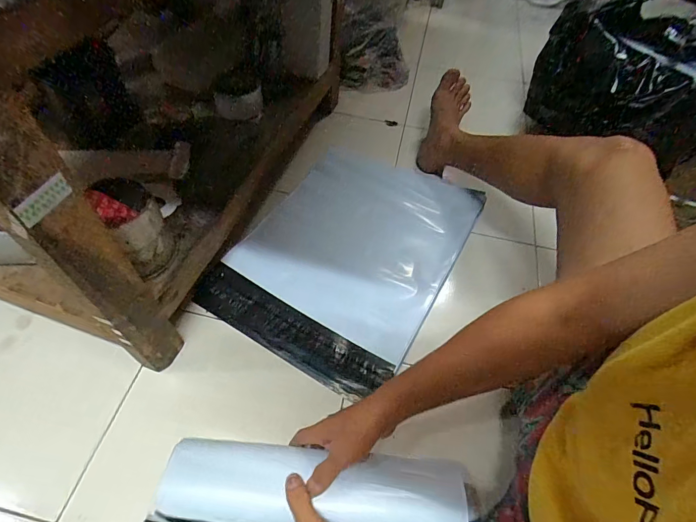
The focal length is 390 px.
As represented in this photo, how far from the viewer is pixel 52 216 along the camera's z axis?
308 mm

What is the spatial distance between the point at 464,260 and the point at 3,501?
74.0 cm

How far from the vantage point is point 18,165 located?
0.271m

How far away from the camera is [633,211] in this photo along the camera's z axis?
49.4 centimetres

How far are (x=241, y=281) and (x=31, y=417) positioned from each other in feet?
1.070

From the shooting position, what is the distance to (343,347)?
59.4 cm

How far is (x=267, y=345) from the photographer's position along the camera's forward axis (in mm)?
591

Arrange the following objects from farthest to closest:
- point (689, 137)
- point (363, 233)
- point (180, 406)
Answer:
point (689, 137) → point (363, 233) → point (180, 406)

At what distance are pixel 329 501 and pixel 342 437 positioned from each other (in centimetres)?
7.6

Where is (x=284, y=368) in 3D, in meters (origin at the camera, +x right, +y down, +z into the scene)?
(-0.095, 0.161, 0.576)

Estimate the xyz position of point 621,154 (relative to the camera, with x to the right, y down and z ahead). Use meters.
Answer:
(0.343, -0.133, 0.492)

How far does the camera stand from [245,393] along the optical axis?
0.559 metres

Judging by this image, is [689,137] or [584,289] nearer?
[584,289]

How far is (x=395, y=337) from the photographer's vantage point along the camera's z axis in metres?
0.620

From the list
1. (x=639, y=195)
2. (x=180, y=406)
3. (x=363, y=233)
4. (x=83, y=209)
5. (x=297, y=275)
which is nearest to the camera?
(x=83, y=209)

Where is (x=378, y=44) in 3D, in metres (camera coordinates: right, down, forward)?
(0.086, -0.612, 1.113)

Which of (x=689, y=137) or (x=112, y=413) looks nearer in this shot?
(x=112, y=413)

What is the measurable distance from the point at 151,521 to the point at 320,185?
0.581 m

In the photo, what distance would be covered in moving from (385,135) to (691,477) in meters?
0.894

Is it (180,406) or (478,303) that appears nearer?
(180,406)

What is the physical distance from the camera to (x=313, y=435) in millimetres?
469

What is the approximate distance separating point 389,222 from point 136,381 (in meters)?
0.501

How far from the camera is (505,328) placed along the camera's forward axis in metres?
0.391
